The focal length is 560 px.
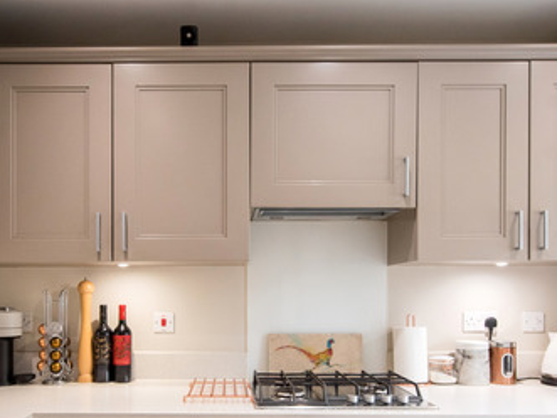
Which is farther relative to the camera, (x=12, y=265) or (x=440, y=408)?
(x=12, y=265)

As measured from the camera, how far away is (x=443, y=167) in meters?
2.29

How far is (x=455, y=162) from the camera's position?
7.55ft

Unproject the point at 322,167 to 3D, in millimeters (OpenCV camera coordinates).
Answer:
(154, -150, 2239)

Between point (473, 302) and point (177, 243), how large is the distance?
4.50 feet

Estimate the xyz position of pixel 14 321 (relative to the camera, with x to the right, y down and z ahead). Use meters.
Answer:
(-1.11, 0.47, 2.22)

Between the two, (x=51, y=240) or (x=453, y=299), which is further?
(x=453, y=299)

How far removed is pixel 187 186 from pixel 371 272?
3.08 feet

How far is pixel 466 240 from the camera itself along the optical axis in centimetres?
228

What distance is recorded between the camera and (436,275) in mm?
2623

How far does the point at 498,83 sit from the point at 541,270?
877 mm

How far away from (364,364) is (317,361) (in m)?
0.22

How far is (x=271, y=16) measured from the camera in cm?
240

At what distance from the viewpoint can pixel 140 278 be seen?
2.43m

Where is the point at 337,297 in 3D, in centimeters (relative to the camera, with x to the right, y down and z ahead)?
(25, 40, 255)

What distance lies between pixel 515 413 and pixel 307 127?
48.6 inches

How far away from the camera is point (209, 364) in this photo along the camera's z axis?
2.42 meters

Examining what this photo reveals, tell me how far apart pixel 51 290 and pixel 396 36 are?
190cm

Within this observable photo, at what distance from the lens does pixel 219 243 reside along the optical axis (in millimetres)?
2167

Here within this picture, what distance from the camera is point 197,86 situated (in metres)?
2.21

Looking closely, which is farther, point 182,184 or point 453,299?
point 453,299
